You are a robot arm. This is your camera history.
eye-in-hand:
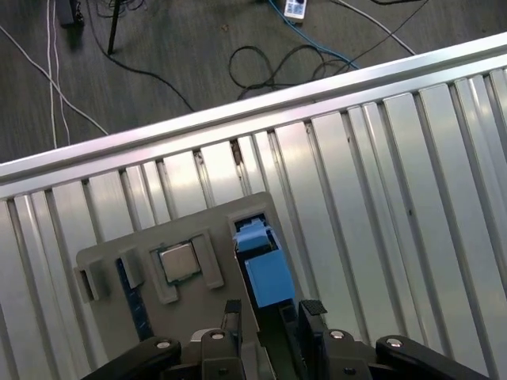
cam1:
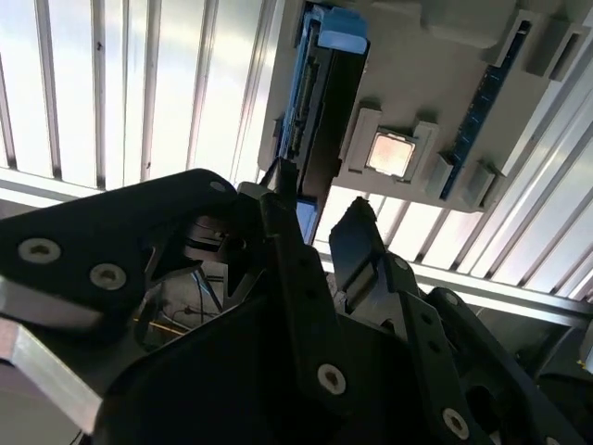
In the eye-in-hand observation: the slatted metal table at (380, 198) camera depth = 330 mm
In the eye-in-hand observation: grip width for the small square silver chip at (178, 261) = 32 mm
